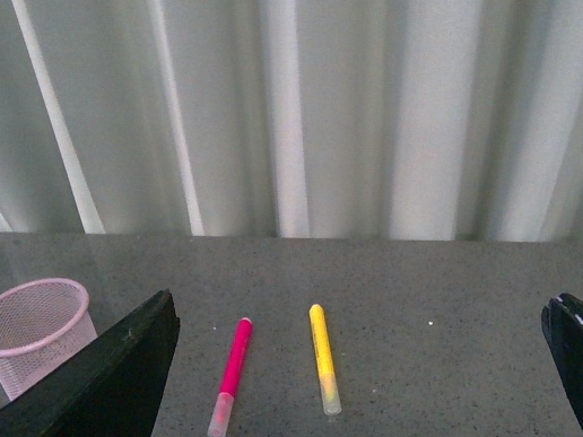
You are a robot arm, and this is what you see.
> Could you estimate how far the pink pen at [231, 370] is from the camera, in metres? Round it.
0.44 m
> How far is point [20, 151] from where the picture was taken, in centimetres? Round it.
66 cm
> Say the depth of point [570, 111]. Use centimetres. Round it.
51 cm
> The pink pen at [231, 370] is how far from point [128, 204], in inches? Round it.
14 in
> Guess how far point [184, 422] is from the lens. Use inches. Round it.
16 in
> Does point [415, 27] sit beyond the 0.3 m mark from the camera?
yes
